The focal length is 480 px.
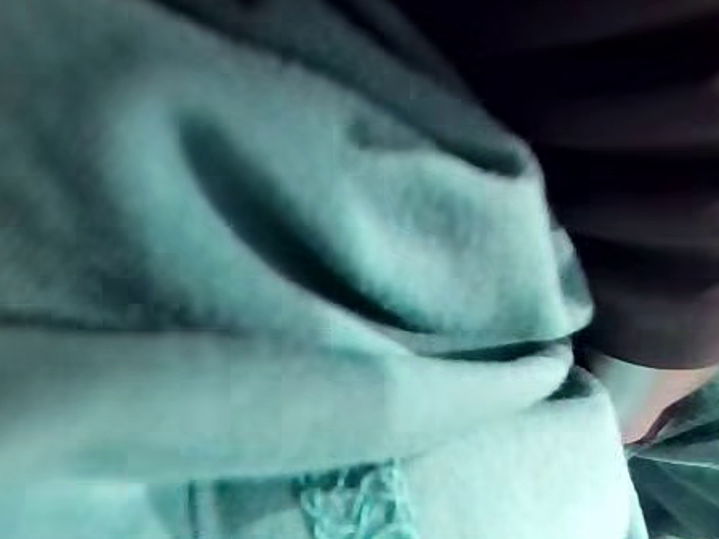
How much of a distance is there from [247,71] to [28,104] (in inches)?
0.79

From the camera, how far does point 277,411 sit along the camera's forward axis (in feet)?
0.165

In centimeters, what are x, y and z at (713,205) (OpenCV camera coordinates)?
(4.4, -0.8, 5.8)

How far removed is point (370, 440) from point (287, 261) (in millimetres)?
24

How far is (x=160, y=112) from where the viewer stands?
50 mm

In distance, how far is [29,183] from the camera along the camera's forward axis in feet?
0.162

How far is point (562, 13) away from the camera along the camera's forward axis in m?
0.069

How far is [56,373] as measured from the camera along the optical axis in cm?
4.6

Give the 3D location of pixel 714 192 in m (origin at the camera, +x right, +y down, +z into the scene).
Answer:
(0.044, -0.010, 0.059)

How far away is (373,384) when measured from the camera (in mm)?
53

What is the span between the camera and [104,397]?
4.6 centimetres

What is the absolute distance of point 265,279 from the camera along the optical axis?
2.16 inches

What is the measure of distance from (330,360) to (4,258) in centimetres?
3.2

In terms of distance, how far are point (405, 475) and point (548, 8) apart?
0.052m

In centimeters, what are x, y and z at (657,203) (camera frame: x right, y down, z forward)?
(3.8, -0.8, 6.0)

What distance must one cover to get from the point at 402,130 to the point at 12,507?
2.07 inches

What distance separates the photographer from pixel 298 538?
5.5 cm

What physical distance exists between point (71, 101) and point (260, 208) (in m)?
0.019
